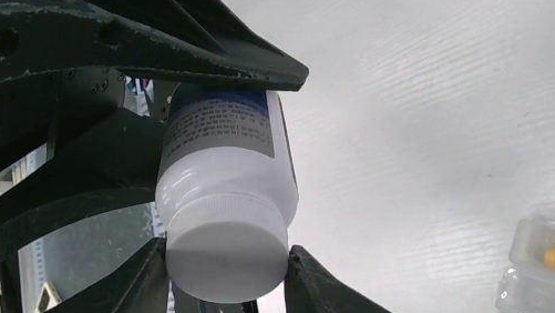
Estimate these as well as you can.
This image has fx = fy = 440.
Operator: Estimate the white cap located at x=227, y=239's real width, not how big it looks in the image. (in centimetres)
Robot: about 3.6 cm
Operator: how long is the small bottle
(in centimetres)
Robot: about 7.9 cm
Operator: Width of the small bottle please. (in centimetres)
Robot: about 4.8 cm
